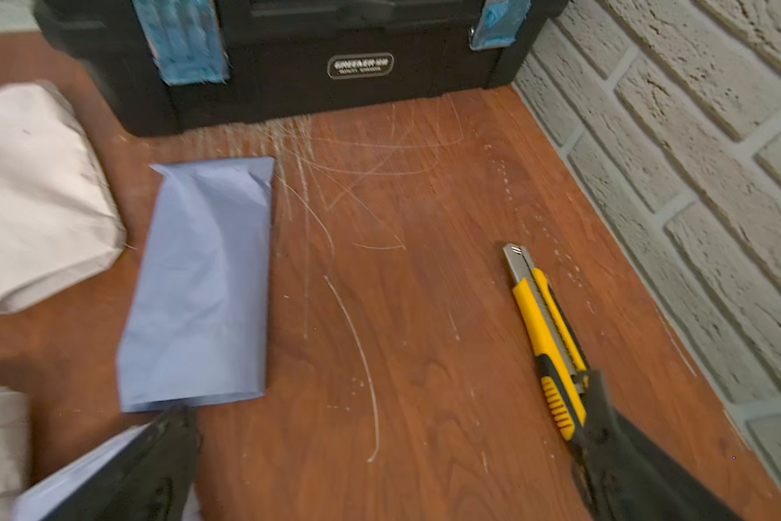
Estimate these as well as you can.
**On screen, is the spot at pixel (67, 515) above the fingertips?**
No.

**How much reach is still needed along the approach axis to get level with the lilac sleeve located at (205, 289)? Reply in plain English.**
Something like 137mm.

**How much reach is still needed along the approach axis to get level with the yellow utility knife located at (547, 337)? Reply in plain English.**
Something like 151mm.

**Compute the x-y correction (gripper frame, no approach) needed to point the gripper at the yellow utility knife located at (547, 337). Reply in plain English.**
Shift 108mm right and 118mm down.

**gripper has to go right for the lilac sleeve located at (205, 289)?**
no

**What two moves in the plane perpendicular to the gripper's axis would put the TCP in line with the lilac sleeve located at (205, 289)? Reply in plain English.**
Move the gripper 122mm left and 68mm down.

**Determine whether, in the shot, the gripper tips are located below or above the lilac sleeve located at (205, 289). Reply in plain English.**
In the shot, the gripper tips are below the lilac sleeve located at (205, 289).

